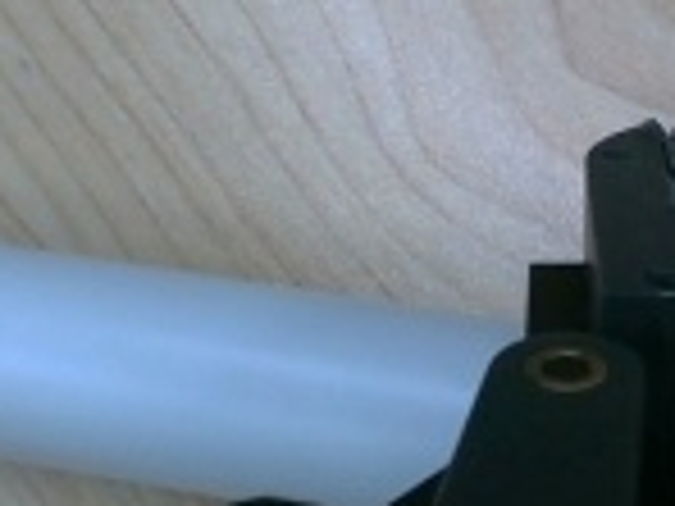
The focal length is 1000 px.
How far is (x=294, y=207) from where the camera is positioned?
0.472 ft

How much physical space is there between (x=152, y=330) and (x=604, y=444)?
0.074 metres

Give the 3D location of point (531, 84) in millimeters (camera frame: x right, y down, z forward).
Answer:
(28, -24, 140)

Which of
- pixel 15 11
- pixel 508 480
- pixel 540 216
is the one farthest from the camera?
pixel 15 11

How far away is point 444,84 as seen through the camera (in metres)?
0.143

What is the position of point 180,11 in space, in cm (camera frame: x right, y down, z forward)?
(-2.3, -3.7, 15.6)

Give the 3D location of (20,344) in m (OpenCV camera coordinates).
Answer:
(-0.035, 0.010, 0.128)

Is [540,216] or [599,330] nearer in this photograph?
[599,330]

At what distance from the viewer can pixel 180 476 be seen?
5.09 inches

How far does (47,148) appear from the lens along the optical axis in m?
0.155

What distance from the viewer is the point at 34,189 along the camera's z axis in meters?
0.154

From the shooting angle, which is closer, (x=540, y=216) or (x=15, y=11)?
(x=540, y=216)

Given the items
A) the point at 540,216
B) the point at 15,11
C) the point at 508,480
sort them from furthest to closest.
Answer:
the point at 15,11
the point at 540,216
the point at 508,480

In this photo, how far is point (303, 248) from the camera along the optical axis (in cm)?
14.2

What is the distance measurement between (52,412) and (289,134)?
1.85 inches

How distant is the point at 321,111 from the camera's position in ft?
0.481

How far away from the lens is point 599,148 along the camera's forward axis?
0.325ft

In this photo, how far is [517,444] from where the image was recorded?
6.4 cm

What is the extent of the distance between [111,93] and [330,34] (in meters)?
0.033

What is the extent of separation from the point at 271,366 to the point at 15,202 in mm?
62

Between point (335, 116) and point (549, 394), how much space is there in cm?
8.4

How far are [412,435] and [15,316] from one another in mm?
55
